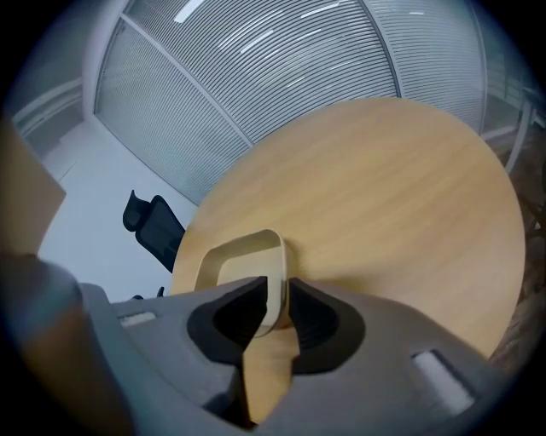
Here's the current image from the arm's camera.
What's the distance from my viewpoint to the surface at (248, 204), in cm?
I'd say 38.8 centimetres.

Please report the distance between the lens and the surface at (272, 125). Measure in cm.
85.3 centimetres or so.

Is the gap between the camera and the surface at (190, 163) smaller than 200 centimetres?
Yes.

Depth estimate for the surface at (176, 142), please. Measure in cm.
Depth: 96.5 centimetres.

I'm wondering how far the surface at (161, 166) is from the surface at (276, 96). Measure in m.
Just about 1.452 metres.

